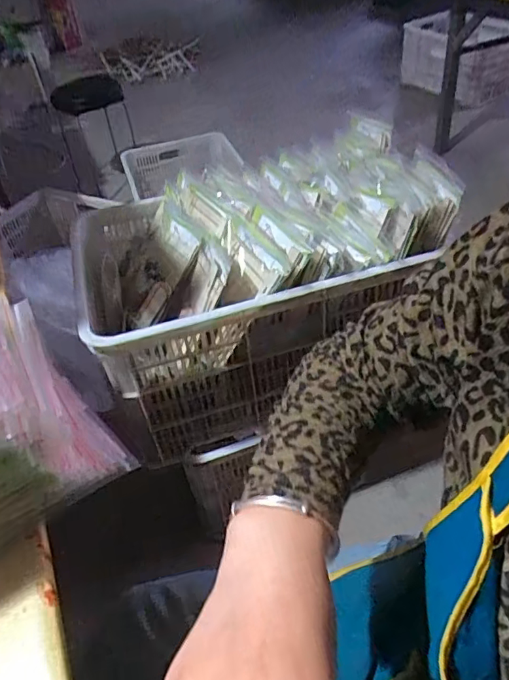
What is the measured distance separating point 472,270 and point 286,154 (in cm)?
82.2

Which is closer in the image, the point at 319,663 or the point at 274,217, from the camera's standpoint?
the point at 319,663

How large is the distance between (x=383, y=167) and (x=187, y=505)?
28.53 inches

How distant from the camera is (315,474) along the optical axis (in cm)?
32.7

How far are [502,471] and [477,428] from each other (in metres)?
0.038

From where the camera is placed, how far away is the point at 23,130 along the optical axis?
7.974 feet

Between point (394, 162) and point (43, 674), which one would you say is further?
point (394, 162)

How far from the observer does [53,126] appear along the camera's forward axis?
7.671 feet

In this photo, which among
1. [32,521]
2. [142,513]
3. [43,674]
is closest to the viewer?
[43,674]

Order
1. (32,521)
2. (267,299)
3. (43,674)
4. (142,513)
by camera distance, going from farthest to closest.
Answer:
1. (142,513)
2. (267,299)
3. (32,521)
4. (43,674)

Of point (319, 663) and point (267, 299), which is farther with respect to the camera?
point (267, 299)

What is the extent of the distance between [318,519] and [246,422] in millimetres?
663

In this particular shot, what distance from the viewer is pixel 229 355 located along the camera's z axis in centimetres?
82.6

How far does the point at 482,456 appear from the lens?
0.302 meters

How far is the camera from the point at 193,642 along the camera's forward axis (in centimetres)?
25.2

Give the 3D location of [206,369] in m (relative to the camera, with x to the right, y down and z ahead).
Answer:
(-0.078, 0.049, 0.834)

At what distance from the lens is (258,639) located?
23.7cm

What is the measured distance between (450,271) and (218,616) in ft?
0.789

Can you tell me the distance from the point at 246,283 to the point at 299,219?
0.142 meters

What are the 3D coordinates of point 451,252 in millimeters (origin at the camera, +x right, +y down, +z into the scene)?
(126, -56, 326)

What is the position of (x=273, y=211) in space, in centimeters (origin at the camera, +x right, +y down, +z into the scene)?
(3.1, -21.2, 84.5)

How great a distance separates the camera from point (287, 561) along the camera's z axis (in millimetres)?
274

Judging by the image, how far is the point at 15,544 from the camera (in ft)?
1.337
